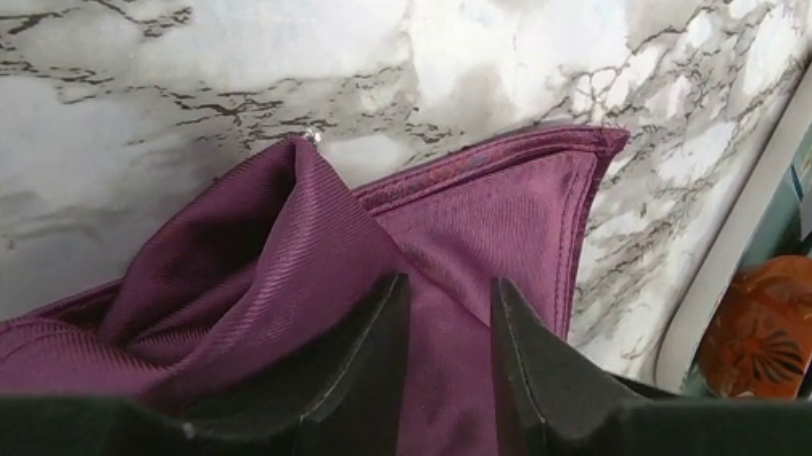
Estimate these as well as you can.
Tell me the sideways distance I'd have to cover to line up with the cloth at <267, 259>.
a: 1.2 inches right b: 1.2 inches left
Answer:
b
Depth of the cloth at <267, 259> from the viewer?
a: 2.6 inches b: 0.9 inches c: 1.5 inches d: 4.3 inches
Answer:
d
